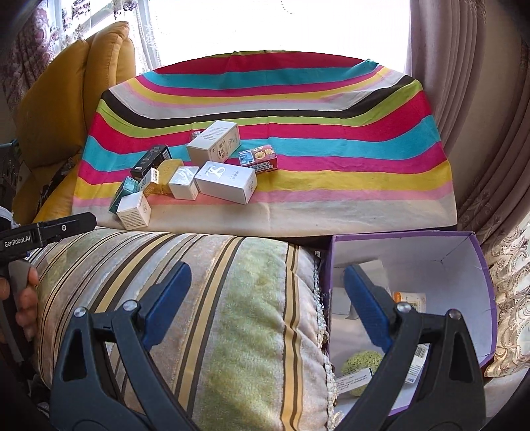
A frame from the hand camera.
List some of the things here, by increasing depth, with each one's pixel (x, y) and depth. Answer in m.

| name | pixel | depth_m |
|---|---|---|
| green round ball | [371, 359] | 0.214 |
| white cardboard box | [134, 210] | 0.247 |
| white cardboard box | [148, 185] | 0.271 |
| teal small box | [130, 186] | 0.272 |
| white cardboard box | [237, 184] | 0.275 |
| white cardboard box | [182, 185] | 0.285 |
| red small box | [263, 158] | 0.315 |
| yellow sponge | [167, 169] | 0.317 |
| white cardboard box | [219, 141] | 0.326 |
| black small box | [154, 157] | 0.329 |
| striped tablecloth | [356, 143] | 0.391 |

